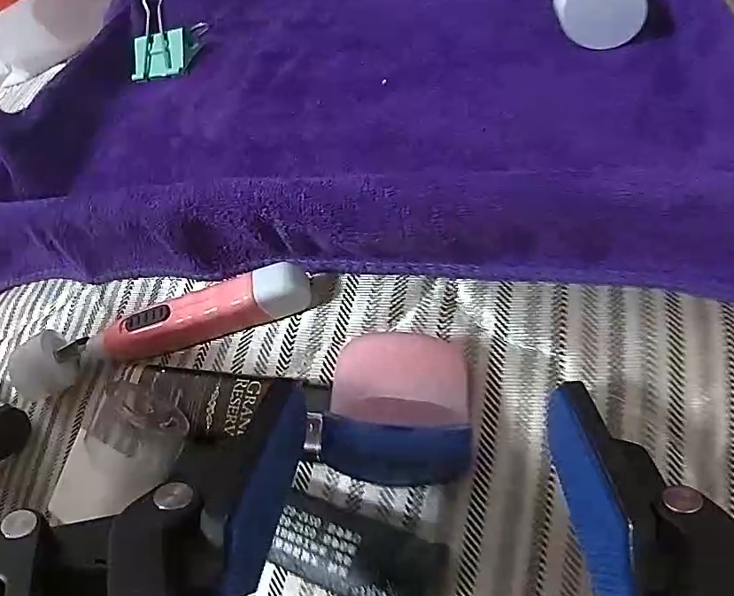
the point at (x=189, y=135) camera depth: 236 millimetres
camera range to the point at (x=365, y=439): 128 millimetres
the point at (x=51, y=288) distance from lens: 222 millimetres
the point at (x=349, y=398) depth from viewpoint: 133 millimetres
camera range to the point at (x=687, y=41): 160 millimetres
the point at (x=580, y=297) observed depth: 143 millimetres
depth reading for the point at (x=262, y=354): 167 millimetres
